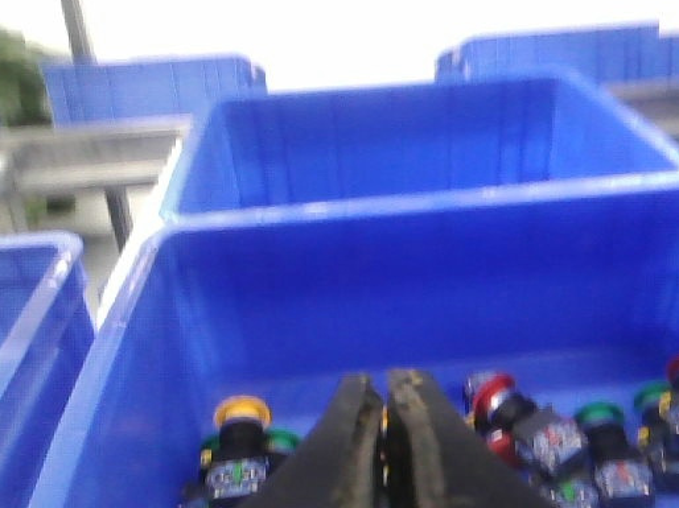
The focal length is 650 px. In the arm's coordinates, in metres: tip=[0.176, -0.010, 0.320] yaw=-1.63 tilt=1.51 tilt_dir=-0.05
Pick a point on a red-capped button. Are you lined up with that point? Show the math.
Red-capped button: at (493, 400)
Going straight down, the gripper lands: below the picture
Error right in the picture ≈ 0.074 m
Error up in the picture ≈ 0.288 m
Picture right, in the arm's axes = (cos(yaw), sin(yaw)) = (cos(-1.63), sin(-1.63)) = (-0.059, -0.998)
Picture up, in the arm's axes = (-sin(yaw), cos(yaw)) = (0.998, -0.059)
Move = error right × picture right + error up × picture up = 0.074 × (-0.059, -0.998) + 0.288 × (0.998, -0.059) = (0.283, -0.091) m
Goal = tip + move = (0.176, -0.010) + (0.283, -0.091) = (0.459, -0.101) m
Distance to move = √(0.283² + (-0.091)²) = 0.297 m
Lined up (within 0.02 m)? 0.297 ≥ 0.02, so no
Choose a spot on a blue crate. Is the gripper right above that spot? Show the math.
Blue crate: at (131, 378)
Going straight down, the gripper lands: below the picture
Error right in the picture ≈ -0.143 m
Error up in the picture ≈ 0.221 m
Picture right, in the arm's axes = (cos(yaw), sin(yaw)) = (cos(-1.63), sin(-1.63)) = (-0.059, -0.998)
Picture up, in the arm's axes = (-sin(yaw), cos(yaw)) = (0.998, -0.059)
Move = error right × picture right + error up × picture up = -0.143 × (-0.059, -0.998) + 0.221 × (0.998, -0.059) = (0.229, 0.130) m
Goal = tip + move = (0.176, -0.010) + (0.229, 0.130) = (0.405, 0.120) m
Distance to move = √(0.229² + 0.130²) = 0.263 m
Lined up (within 0.02 m)? 0.263 ≥ 0.02, so no
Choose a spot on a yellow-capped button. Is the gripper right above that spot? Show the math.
Yellow-capped button: at (238, 413)
Going straight down, the gripper lands: below the picture
Error right in the picture ≈ -0.101 m
Error up in the picture ≈ 0.274 m
Picture right, in the arm's axes = (cos(yaw), sin(yaw)) = (cos(-1.63), sin(-1.63)) = (-0.059, -0.998)
Picture up, in the arm's axes = (-sin(yaw), cos(yaw)) = (0.998, -0.059)
Move = error right × picture right + error up × picture up = -0.101 × (-0.059, -0.998) + 0.274 × (0.998, -0.059) = (0.279, 0.085) m
Goal = tip + move = (0.176, -0.010) + (0.279, 0.085) = (0.455, 0.075) m
Distance to move = √(0.279² + 0.085²) = 0.292 m
Lined up (within 0.02 m)? 0.292 ≥ 0.02, so no
